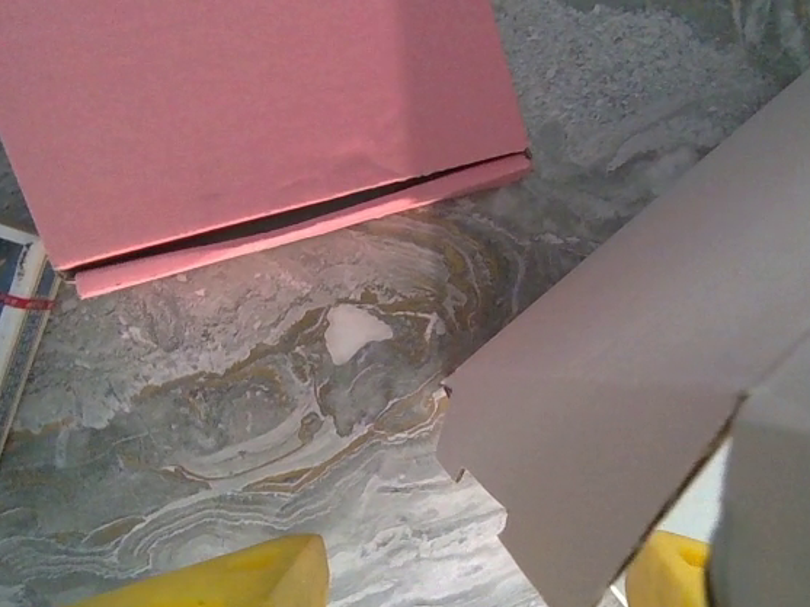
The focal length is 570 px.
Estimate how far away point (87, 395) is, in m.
0.168
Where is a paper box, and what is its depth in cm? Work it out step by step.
Location: (179, 134)
Edges: (10, 158), (496, 27)
Size in the image = √((496 - 10)² + (158 - 27)²) = 503 px
Real size ≈ 13.0 cm
Depth = focal length × real size / size in the image = 570 × 13.0 / 503 = 14.7 cm
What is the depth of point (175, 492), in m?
0.176
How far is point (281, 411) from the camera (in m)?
0.183
